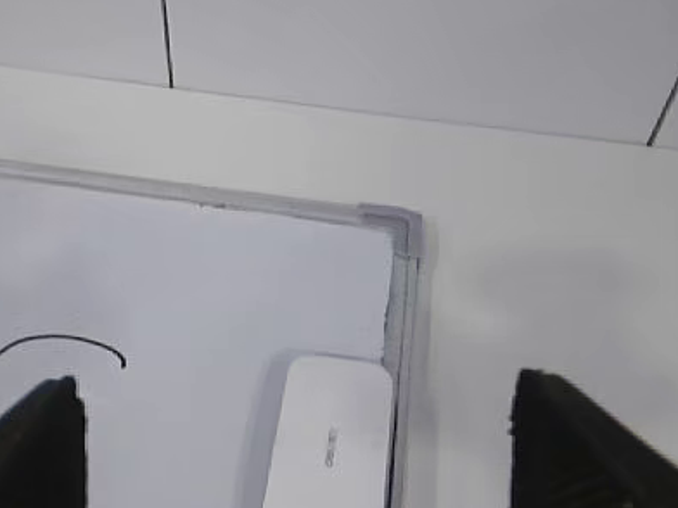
Question: vertical offset of the eraser at [327, 469] from the tool axis in the tool frame?
Answer: down 215 mm

Question: How much more must the gripper move forward for its fingers to be level with the eraser at [327, 469]?
Answer: 258 mm

Question: What's the horizontal offset of the eraser at [327, 469] from the tool tip in this view?
Answer: right 20 mm

